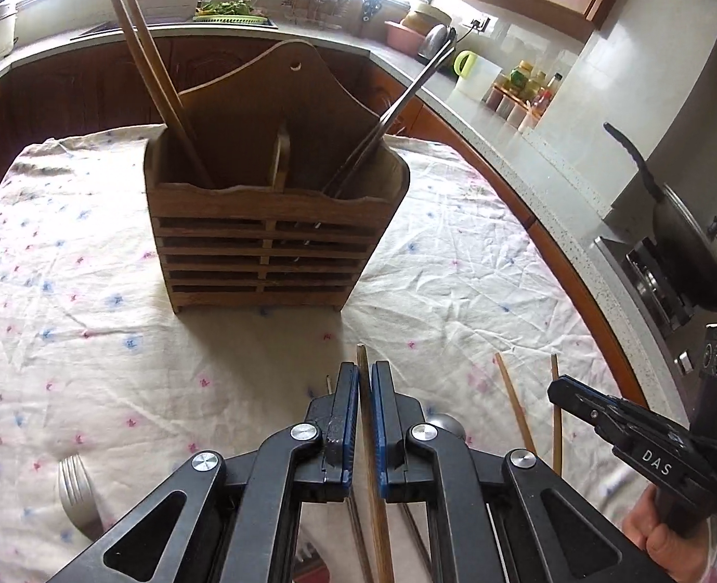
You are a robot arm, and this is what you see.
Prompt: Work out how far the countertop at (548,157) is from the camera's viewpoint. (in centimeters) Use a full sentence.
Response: Along the camera's viewing axis, the countertop at (548,157) is 73.8 centimeters out.

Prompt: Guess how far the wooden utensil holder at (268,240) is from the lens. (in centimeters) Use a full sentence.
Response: The distance from the camera to the wooden utensil holder at (268,240) is 18.6 centimeters.

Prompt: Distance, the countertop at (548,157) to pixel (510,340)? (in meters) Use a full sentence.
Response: The straight-line distance between the countertop at (548,157) and pixel (510,340) is 0.708 meters.

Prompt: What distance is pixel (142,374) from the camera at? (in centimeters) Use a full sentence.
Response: Pixel (142,374) is at a depth of 18.1 centimeters.

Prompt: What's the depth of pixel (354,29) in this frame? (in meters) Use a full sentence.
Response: The estimated depth of pixel (354,29) from the camera is 1.146 meters.

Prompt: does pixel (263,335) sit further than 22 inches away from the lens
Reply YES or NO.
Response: NO

